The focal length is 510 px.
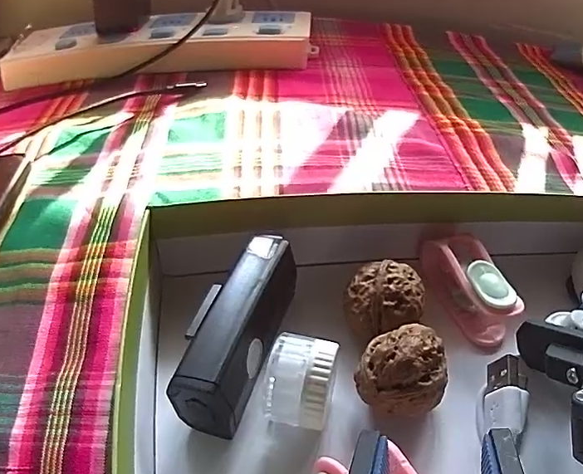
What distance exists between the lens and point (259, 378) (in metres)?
0.166

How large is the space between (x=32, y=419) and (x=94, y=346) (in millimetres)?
37

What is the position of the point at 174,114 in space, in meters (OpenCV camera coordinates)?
(-0.076, -0.077, 0.312)

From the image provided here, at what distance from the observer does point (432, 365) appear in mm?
143

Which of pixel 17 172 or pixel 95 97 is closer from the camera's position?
pixel 17 172

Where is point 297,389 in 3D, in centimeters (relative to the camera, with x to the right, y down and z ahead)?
(0.1, 4.2, 13.8)

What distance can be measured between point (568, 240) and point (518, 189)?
0.057m

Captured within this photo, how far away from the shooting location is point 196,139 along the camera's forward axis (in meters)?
0.286

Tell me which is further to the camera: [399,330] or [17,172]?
[17,172]

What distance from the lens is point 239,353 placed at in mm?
147

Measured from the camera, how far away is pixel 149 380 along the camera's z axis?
15.7 cm

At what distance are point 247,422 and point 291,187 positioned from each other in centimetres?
12.7

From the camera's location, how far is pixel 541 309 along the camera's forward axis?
0.190m

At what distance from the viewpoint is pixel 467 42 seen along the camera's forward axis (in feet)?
1.498

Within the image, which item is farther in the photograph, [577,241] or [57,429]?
[577,241]

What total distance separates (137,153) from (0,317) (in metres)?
0.120

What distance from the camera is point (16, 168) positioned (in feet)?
0.815

